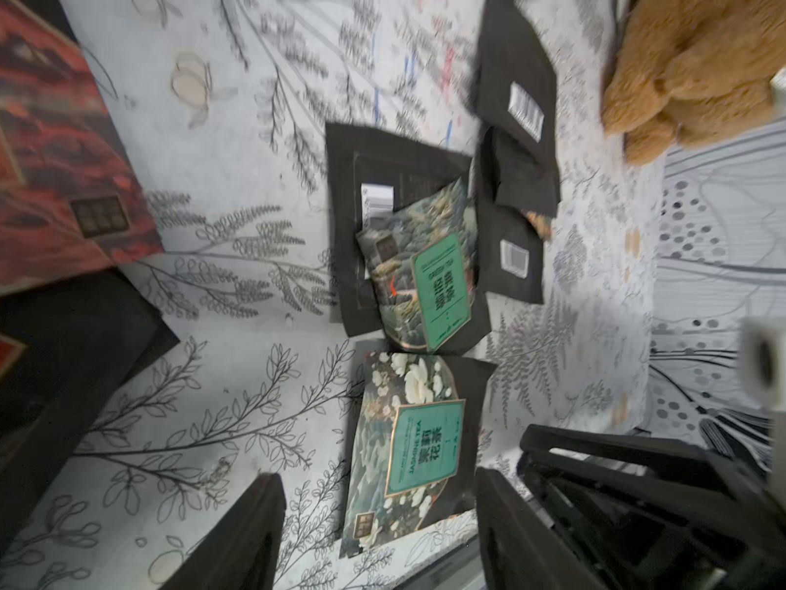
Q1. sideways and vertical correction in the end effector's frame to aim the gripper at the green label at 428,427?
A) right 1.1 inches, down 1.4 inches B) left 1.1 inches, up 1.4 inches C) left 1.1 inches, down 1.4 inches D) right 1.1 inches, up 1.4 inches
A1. A)

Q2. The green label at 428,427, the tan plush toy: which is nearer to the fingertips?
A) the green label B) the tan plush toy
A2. A)

